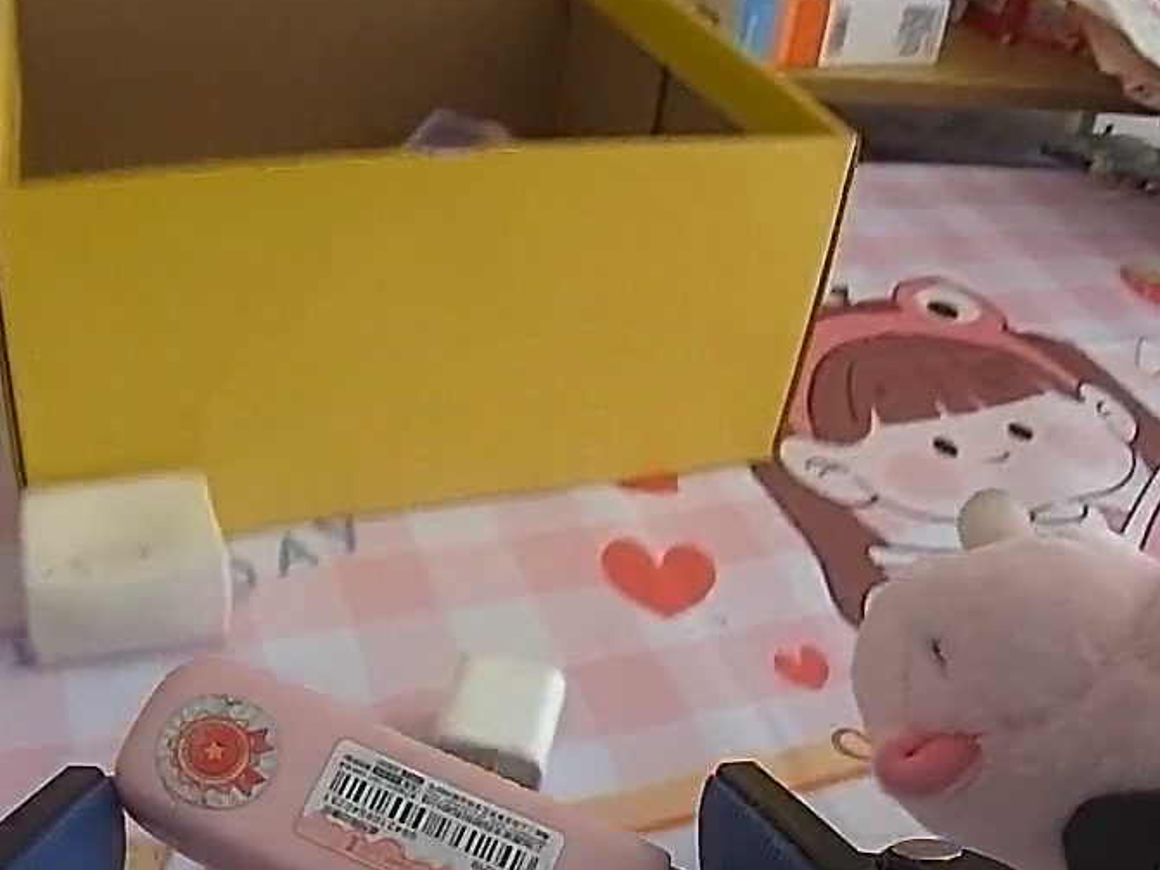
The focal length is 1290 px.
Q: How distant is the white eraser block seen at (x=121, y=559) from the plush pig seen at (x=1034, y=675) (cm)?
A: 21.8 cm.
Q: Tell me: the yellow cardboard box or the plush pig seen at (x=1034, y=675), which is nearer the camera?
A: The plush pig.
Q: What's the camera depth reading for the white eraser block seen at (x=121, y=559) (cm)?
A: 32.0 cm.
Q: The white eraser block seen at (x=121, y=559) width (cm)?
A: 5.2 cm.
